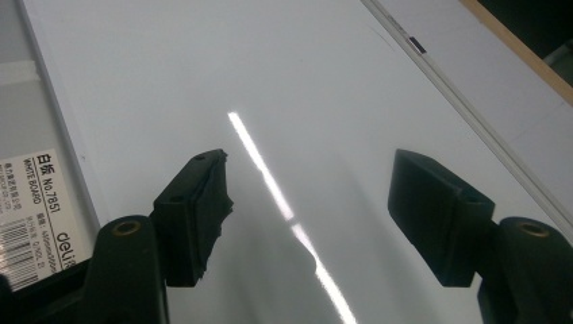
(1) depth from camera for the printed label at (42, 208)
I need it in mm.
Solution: 103 millimeters
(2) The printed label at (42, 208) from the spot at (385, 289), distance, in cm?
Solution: 14.3 centimeters
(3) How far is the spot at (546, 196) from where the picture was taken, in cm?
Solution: 19.9 centimeters
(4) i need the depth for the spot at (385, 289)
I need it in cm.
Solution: 13.6 centimeters
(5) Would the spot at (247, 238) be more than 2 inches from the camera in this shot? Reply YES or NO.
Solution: YES
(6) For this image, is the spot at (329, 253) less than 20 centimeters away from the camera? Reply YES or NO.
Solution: YES
